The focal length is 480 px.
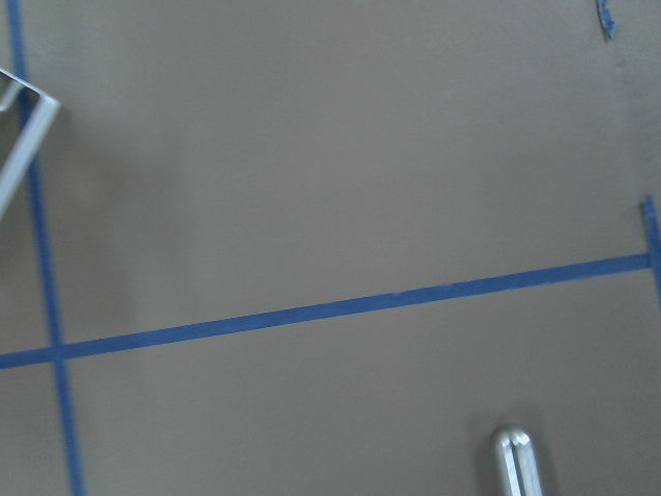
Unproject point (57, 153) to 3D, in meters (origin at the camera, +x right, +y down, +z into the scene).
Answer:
(-0.192, -0.066, 0.341)

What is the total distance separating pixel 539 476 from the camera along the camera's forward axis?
0.30 m

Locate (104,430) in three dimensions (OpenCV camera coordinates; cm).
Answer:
(-15.2, 12.3, 32.5)

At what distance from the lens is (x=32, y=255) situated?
337mm

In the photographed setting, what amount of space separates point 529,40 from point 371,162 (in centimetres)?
13.3

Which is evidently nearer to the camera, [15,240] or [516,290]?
[516,290]

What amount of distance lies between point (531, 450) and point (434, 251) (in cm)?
13.9

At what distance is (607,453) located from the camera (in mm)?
300

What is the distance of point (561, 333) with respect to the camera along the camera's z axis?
12.12 inches

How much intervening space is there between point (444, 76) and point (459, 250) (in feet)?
0.39

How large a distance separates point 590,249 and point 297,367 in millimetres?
204

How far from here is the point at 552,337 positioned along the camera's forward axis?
12.13 inches

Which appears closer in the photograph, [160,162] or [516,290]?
[516,290]

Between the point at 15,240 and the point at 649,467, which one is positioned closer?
the point at 649,467

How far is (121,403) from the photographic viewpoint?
1.067ft

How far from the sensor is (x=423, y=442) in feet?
1.01

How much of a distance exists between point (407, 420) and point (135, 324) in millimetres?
192

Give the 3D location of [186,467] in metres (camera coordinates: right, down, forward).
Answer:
(-0.095, 0.145, 0.319)

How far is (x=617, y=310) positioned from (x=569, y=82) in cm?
15.1

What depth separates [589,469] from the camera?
0.30m

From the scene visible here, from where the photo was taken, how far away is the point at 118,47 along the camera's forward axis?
0.34m
